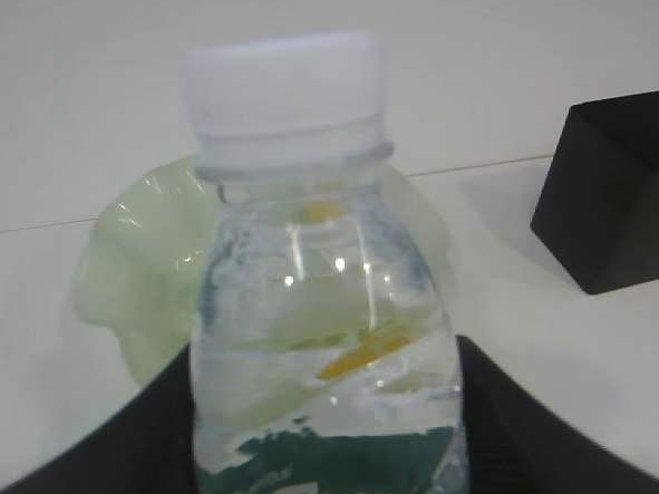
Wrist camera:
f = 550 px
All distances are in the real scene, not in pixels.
Estimate the distance that separates the point at (614, 180) and the point at (99, 476). Answer in a sentence. The point at (614, 180) and the point at (99, 476) sit about 32.3 centimeters from each other.
Please compute the straight-line distance between the point at (622, 302) and the point at (74, 47). Reply in plain English. Straight-line distance, the point at (622, 302) to the point at (74, 47): 61.9 centimeters.
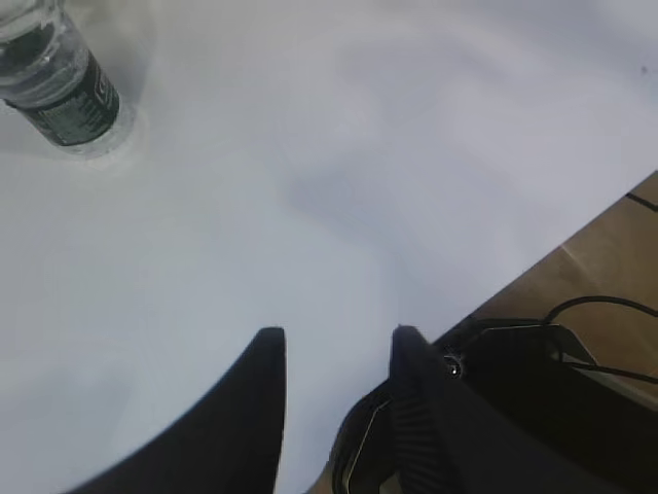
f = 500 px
Estimate the distance that separates the point at (343, 316) and the point at (284, 60). Answer in a sentence. The point at (343, 316) and the point at (284, 60) sit about 21.5 centimeters from each other.
Please compute the straight-line distance between the point at (538, 425) and the point at (60, 274). Reply in plain English. Straight-line distance, the point at (538, 425) to the point at (60, 274): 57.4 centimeters.
